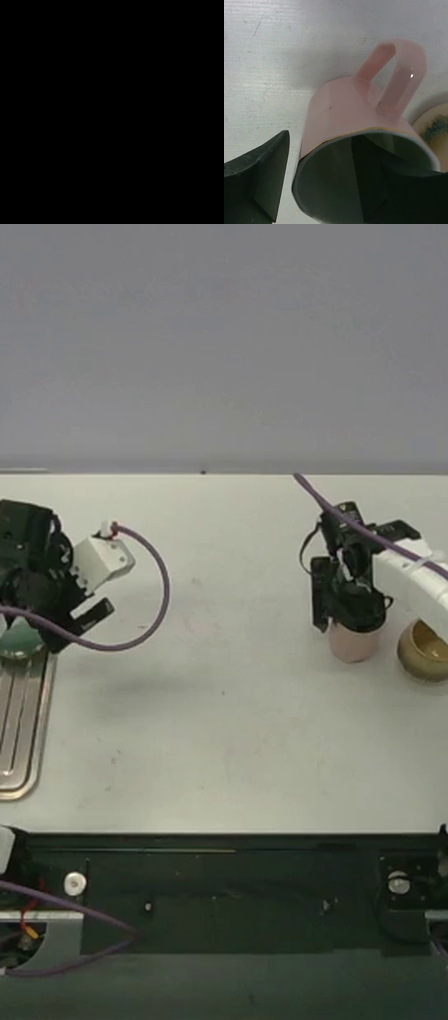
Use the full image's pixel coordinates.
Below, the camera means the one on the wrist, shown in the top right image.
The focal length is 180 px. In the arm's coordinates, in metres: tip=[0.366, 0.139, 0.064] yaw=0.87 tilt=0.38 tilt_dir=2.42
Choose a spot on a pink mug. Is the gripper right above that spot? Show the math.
Pink mug: pixel (357, 112)
Spot straight below the gripper: (320, 103)
Error right in the image ≈ 0.020 m
Error up in the image ≈ 0.040 m (as if seen from straight overhead; perspective puts the point's pixel below the landing spot)
Image right, in the arm's axes = (cos(yaw), sin(yaw)) = (cos(0.87), sin(0.87)) = (0.645, 0.764)
Image up, in the arm's axes = (-sin(yaw), cos(yaw)) = (-0.764, 0.645)
Move = error right * image right + error up * image up = 0.020 * (0.645, 0.764) + 0.040 * (-0.764, 0.645) = (-0.018, 0.041) m
Goal = tip + move = (0.366, 0.139) + (-0.018, 0.041) = (0.348, 0.180) m
Length of the move = sqrt((-0.018)^2 + 0.041^2) = 0.045 m
Lined up (within 0.02 m)? 0.045 >= 0.02, so no
